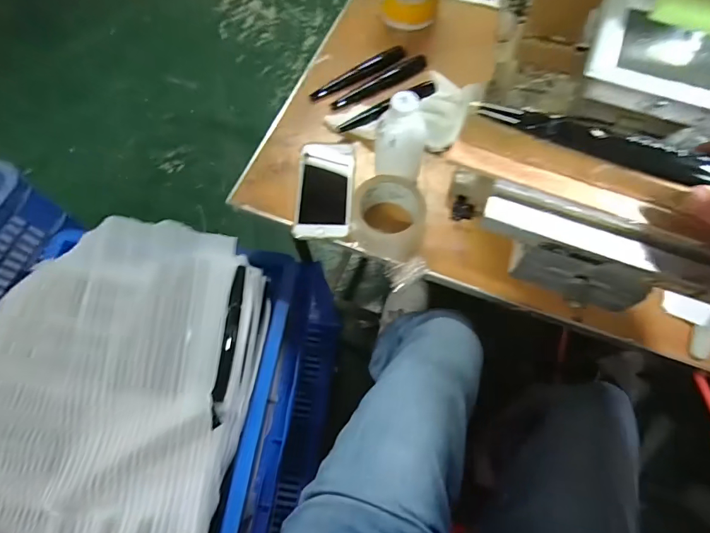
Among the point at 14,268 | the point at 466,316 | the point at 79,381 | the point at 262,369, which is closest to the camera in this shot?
the point at 79,381

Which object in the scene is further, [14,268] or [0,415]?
[14,268]

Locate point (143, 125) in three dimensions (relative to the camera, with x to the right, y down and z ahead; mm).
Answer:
(-793, -527, 1535)

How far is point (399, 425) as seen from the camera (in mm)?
479

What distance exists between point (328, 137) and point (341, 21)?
0.253m

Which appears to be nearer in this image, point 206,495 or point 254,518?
point 206,495

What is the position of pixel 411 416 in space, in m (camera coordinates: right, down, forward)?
(0.067, 0.178, 0.482)

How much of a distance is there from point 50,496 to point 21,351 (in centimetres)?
15.6

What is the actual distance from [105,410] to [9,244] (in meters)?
0.395

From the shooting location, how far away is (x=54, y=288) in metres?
0.461

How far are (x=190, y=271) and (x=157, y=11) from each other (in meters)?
1.944

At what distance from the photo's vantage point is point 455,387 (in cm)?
50.8

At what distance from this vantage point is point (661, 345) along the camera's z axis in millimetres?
490

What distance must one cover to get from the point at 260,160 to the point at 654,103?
485 millimetres

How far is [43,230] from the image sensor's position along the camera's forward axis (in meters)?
0.705

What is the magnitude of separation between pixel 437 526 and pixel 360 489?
114mm

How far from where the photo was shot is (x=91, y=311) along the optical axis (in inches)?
17.14

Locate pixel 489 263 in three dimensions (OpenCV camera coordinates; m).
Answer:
(0.175, -0.005, 0.529)

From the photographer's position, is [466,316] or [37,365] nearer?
[37,365]

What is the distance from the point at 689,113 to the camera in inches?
12.44

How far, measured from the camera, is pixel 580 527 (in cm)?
48.7

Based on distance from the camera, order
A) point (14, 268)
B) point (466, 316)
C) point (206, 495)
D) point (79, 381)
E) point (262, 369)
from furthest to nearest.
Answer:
point (466, 316), point (14, 268), point (262, 369), point (206, 495), point (79, 381)

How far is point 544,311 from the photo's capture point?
1.674ft
